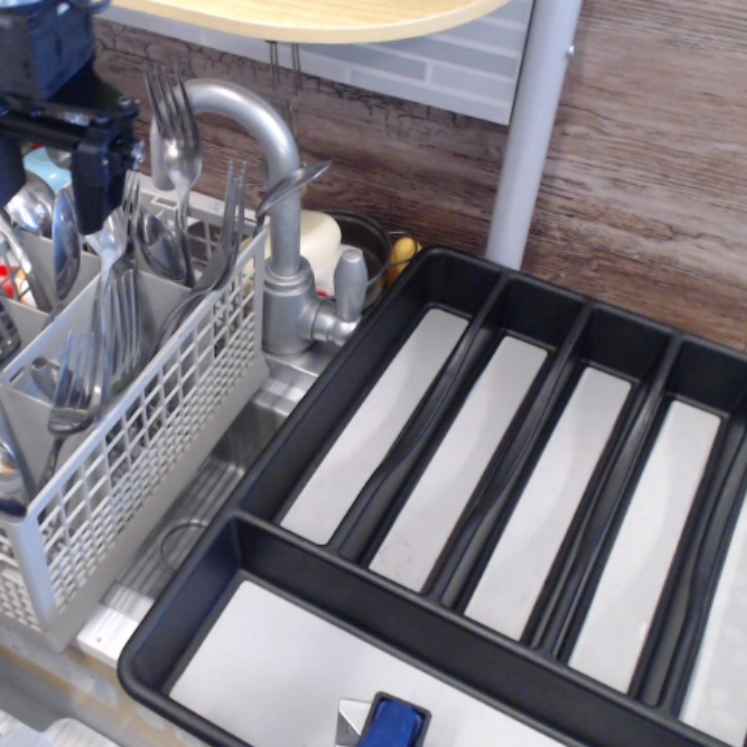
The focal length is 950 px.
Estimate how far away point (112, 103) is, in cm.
40.5
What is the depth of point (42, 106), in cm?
40.6
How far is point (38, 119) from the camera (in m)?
0.428
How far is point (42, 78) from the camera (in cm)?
39.7
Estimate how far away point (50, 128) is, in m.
0.423
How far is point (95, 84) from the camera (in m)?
0.416
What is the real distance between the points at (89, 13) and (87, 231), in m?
0.096
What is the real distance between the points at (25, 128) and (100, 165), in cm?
4.3
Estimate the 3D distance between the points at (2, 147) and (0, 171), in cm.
1.2
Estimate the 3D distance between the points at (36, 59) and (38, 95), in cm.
1.7
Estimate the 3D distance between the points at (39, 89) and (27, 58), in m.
0.014
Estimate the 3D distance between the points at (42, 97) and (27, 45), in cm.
2.3
